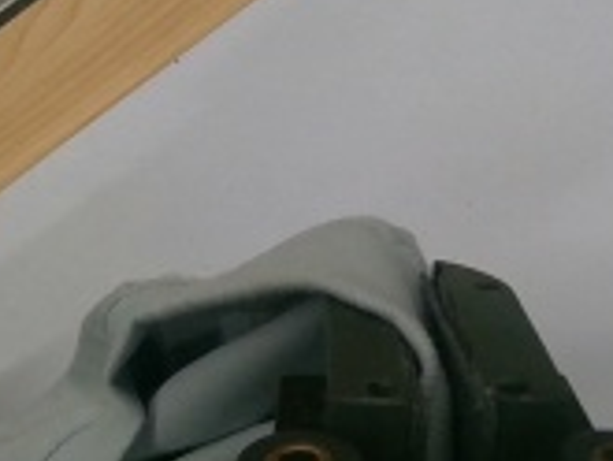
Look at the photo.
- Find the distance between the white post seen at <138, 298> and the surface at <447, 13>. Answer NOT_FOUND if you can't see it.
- NOT_FOUND
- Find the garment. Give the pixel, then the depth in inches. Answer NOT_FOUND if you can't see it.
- <176, 399>, 5.3 inches
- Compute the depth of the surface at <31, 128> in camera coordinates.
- 16.9 inches
